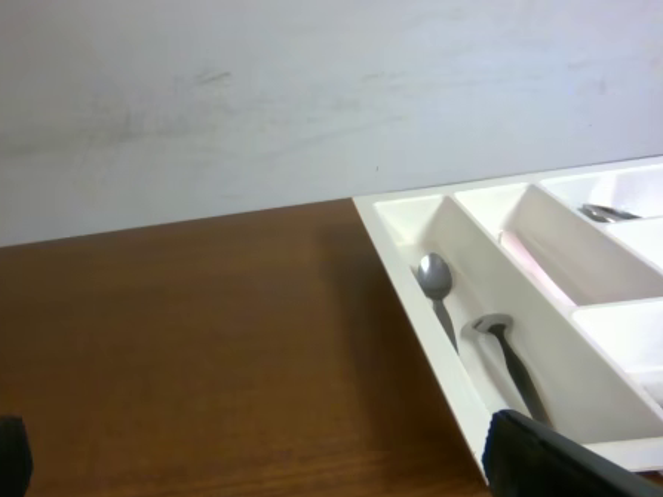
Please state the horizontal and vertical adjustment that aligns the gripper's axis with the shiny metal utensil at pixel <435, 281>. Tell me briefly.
Move the gripper 15.3 centimeters right and 12.4 centimeters down.
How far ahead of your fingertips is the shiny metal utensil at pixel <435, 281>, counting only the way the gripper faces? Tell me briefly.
Around 30.3 centimeters to go.
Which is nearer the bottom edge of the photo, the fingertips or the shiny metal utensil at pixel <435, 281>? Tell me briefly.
The fingertips are nearer the bottom of the photo than the shiny metal utensil at pixel <435, 281>.
